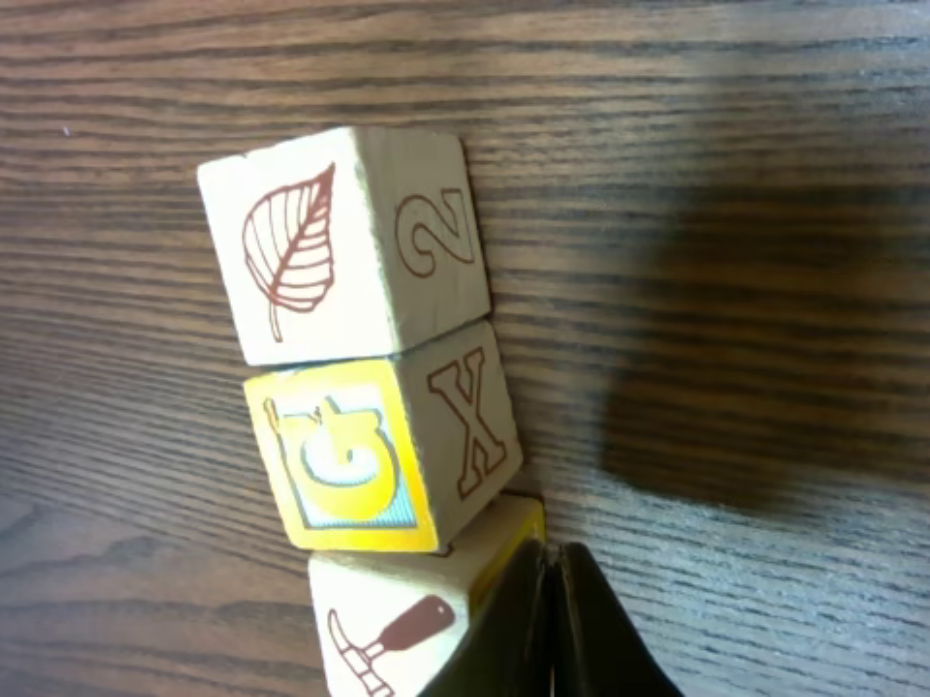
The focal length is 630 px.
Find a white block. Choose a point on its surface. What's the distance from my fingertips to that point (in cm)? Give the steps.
Where the fingertips would meet: pixel (547, 576), depth ≈ 9.5 cm
White block: pixel (341, 212), depth ≈ 8.2 cm
Ahead = object depth − fingertip depth = 8.2 − 9.5 = -1.3 cm
Right of the fingertips ≈ -2.7 cm
Down from the fingertips ≈ -5.2 cm
Straight-line distance = √(ahead² + right² + down²) = √((-1.3)² + (-2.7)² + (-5.2)²) = 6.0 cm
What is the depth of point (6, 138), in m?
0.15
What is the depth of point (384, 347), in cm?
8.5
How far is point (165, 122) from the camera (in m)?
0.13
